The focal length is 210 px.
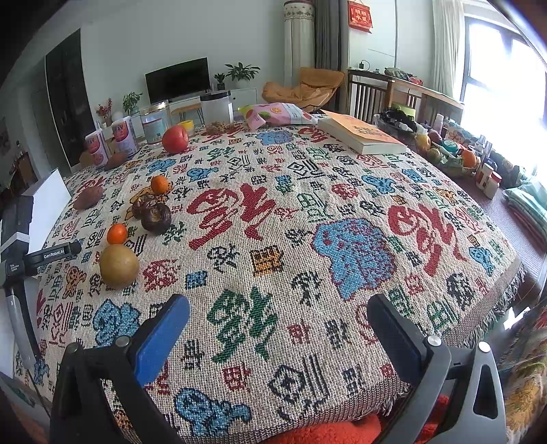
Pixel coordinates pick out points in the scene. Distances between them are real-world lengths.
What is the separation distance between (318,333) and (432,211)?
259mm

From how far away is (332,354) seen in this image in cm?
14.2

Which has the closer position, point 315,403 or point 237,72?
point 315,403

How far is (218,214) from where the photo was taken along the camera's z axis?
26.5 cm

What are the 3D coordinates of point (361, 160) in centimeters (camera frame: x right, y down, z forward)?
(16.7, -14.7, 37.1)

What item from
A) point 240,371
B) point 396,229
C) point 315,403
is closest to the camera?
point 315,403

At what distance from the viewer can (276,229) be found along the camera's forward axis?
241 mm

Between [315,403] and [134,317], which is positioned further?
[134,317]

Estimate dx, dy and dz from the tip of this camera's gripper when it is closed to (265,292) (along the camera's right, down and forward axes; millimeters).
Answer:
(-11, 16, 56)

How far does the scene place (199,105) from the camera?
2.125 meters

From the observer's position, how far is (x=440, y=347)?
53mm

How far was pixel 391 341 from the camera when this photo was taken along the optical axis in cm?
7.4

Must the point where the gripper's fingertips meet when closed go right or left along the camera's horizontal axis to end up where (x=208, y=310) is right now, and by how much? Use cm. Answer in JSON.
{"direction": "left", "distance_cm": 6.2}

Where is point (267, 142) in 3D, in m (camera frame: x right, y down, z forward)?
(-0.019, -0.207, 0.436)

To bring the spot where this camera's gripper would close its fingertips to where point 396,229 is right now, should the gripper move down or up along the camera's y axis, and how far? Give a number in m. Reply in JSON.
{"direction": "up", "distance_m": 0.044}

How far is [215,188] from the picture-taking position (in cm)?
31.0

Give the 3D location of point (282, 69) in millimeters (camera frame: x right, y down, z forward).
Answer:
(77, -2265, 2226)

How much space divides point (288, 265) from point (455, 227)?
0.264 metres

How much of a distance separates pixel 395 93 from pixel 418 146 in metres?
2.075

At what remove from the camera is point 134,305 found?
0.172m

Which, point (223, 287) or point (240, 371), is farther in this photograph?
point (223, 287)

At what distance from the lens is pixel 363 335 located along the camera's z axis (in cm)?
15.1

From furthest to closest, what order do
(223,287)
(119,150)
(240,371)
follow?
(119,150) > (223,287) > (240,371)

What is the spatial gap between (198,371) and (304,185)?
27.1 cm

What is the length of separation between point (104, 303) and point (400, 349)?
0.268 metres

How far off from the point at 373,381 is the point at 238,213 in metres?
0.236

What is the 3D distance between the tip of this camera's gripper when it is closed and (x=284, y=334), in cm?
5.2
